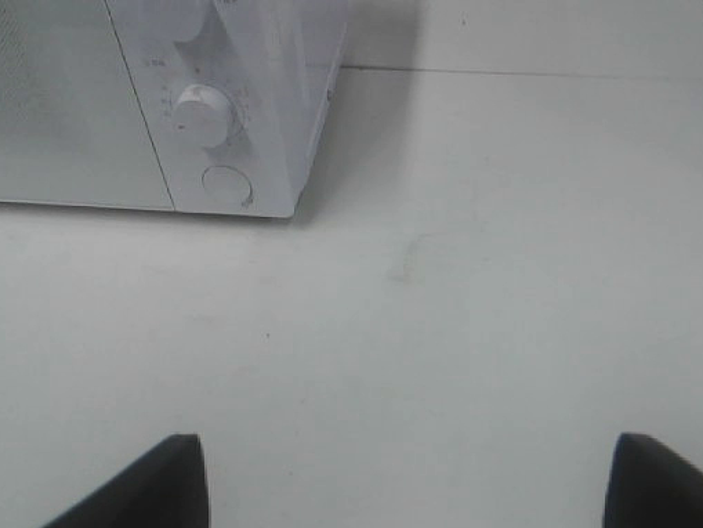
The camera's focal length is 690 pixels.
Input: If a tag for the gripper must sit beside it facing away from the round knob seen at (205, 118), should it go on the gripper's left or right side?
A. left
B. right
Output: B.
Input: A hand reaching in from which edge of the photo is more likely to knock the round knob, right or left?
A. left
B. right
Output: A.
